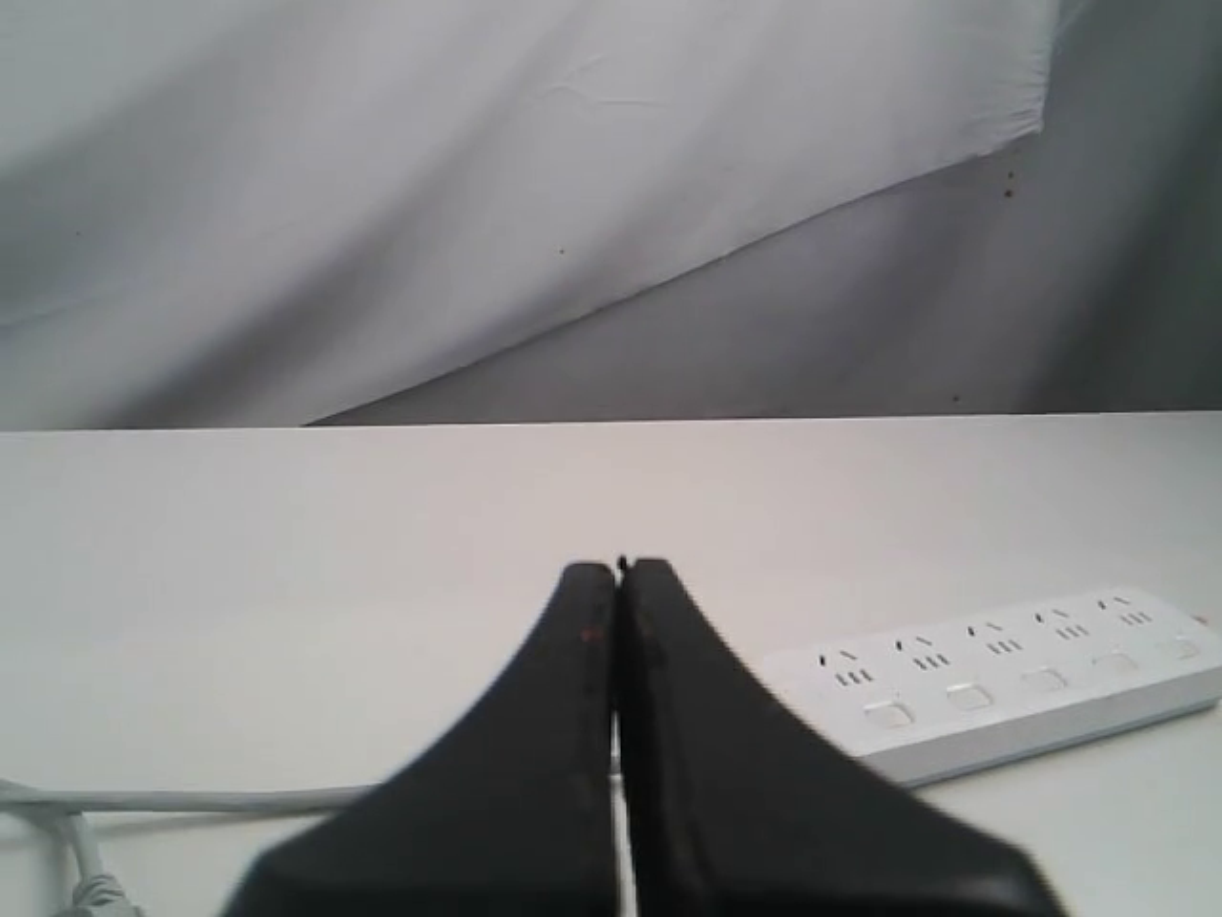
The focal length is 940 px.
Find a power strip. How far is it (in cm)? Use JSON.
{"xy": [1011, 690], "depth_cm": 41.6}
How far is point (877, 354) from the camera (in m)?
1.046
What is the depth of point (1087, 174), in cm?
100.1
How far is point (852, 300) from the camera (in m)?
1.006
